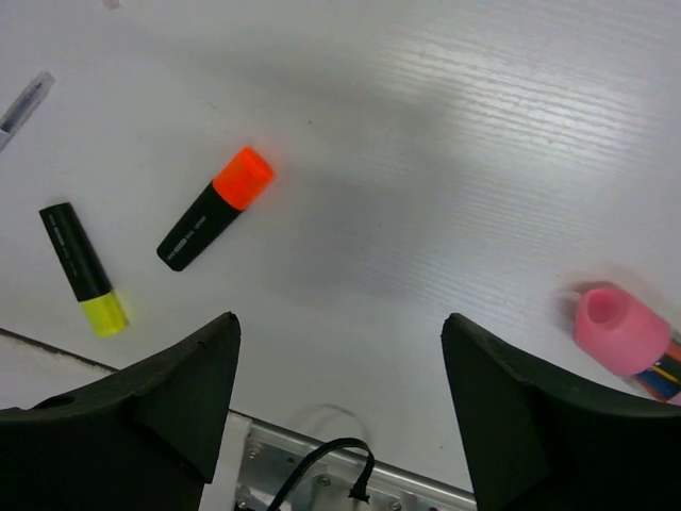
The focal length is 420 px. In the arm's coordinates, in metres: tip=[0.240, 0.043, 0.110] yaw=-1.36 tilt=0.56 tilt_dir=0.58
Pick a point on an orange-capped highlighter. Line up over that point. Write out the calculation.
Orange-capped highlighter: pixel (247, 175)
Going straight down, the gripper lands at: (386, 229)
Error right in the image ≈ -0.085 m
Error up in the image ≈ 0.034 m
Image right, in the arm's axes = (cos(yaw), sin(yaw)) = (cos(-1.36), sin(-1.36)) = (0.209, -0.978)
Image up, in the arm's axes = (-sin(yaw), cos(yaw)) = (0.978, 0.209)
Move = error right · image right + error up · image up = -0.085 · (0.209, -0.978) + 0.034 · (0.978, 0.209) = (0.015, 0.090) m
New position = tip + move = (0.240, 0.043) + (0.015, 0.090) = (0.255, 0.133) m
Distance to move = √(0.015² + 0.090²) = 0.091 m
Lined up to begin with (within 0.02 m)? 0.091 ≥ 0.02, so no
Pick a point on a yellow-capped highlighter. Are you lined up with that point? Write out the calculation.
Yellow-capped highlighter: pixel (86, 276)
Going straight down, the gripper lands at: (386, 229)
Error right in the image ≈ -0.221 m
Error up in the image ≈ -0.044 m
Image right, in the arm's axes = (cos(yaw), sin(yaw)) = (cos(-1.36), sin(-1.36)) = (0.209, -0.978)
Image up, in the arm's axes = (-sin(yaw), cos(yaw)) = (0.978, 0.209)
Move = error right · image right + error up · image up = -0.221 · (0.209, -0.978) + (-0.044) · (0.978, 0.209) = (-0.089, 0.207) m
New position = tip + move = (0.240, 0.043) + (-0.089, 0.207) = (0.151, 0.250) m
Distance to move = √((-0.089)² + 0.207²) = 0.225 m
Lined up (within 0.02 m)? 0.225 ≥ 0.02, so no
